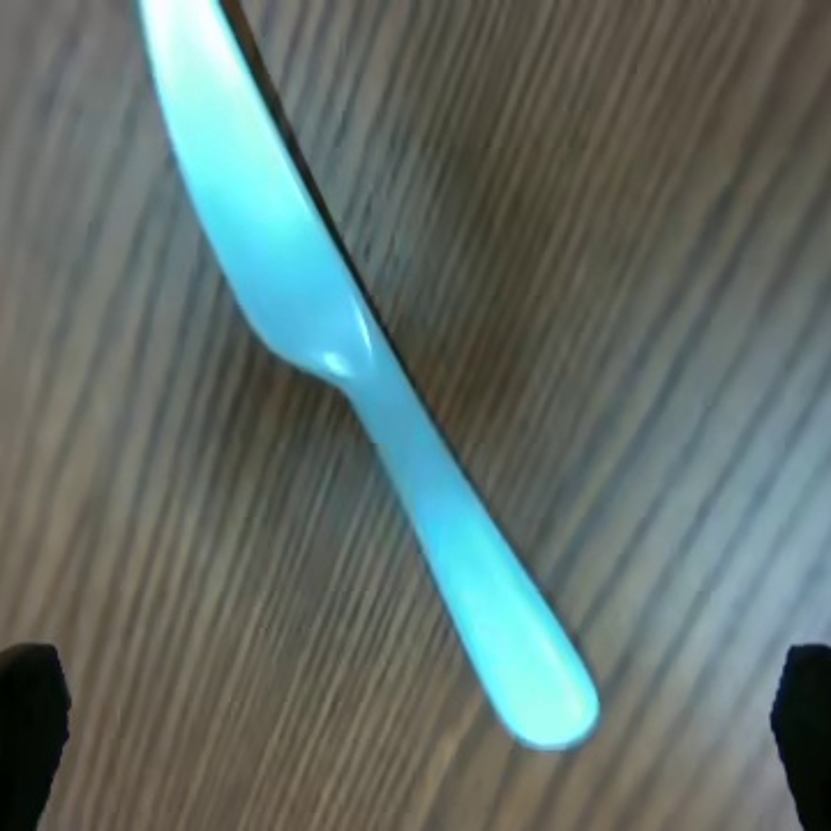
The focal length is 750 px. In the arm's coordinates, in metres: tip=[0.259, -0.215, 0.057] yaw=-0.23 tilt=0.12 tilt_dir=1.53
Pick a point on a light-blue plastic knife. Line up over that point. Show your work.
Light-blue plastic knife: pixel (428, 497)
Spot straight below the gripper: (417, 481)
Gap right in the picture: about 0.003 m
Gap up in the picture: about -0.003 m
Picture right, in the arm's axes = (cos(yaw), sin(yaw)) = (cos(-0.23), sin(-0.23)) = (0.974, -0.228)
Picture up, in the arm's axes = (-sin(yaw), cos(yaw)) = (0.228, 0.974)
Move = gap right * picture right + gap up * picture up = 0.003 * (0.974, -0.228) + (-0.003) * (0.228, 0.974) = (0.002, -0.004) m
Goal = tip + move = (0.259, -0.215) + (0.002, -0.004) = (0.261, -0.219) m
Distance to move = sqrt(0.002^2 + (-0.004)^2) = 0.004 m
Lined up to begin with (within 0.02 m)? 0.004 < 0.02, so yes
